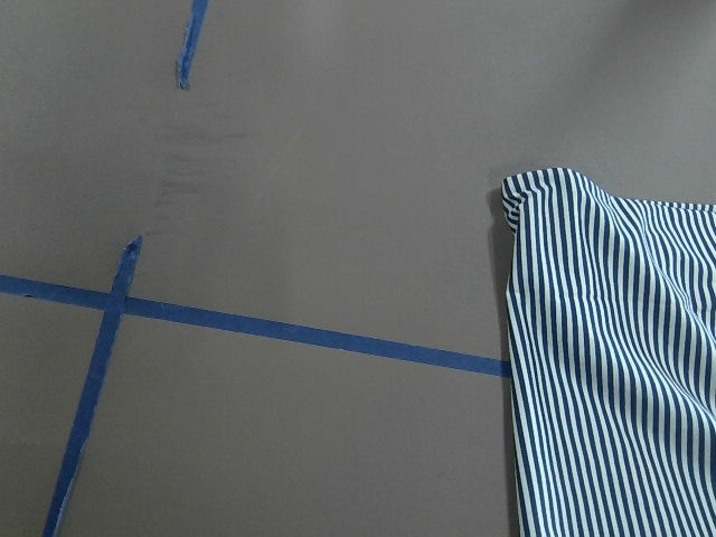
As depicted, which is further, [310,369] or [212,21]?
[212,21]

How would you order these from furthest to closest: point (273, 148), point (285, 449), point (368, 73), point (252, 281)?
point (368, 73)
point (273, 148)
point (252, 281)
point (285, 449)

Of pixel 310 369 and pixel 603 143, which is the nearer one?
pixel 310 369

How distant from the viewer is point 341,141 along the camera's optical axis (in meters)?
0.343

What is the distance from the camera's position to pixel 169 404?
0.949 feet

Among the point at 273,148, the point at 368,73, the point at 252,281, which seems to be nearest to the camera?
the point at 252,281

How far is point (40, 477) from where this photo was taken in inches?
10.70

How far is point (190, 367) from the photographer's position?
11.64 inches

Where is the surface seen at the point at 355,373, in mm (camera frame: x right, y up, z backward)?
(-2, -60, -307)

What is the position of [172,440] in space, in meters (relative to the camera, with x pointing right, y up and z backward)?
(-0.102, -0.092, -0.285)

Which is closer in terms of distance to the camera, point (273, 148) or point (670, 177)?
point (273, 148)

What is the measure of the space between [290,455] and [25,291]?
0.176 meters

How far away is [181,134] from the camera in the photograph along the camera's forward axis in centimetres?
32.9

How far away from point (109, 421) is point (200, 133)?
7.06 inches

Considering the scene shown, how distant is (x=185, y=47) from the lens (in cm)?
34.4

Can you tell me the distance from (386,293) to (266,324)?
7.5 cm

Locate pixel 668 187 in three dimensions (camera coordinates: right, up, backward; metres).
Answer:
(0.221, 0.060, -0.371)

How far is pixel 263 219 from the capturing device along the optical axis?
0.323 m

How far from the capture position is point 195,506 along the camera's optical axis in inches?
10.97

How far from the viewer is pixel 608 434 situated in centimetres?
31.7

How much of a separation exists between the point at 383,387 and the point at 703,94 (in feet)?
1.096

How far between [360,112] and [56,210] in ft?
0.650

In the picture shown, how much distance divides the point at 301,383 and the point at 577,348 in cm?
17.3
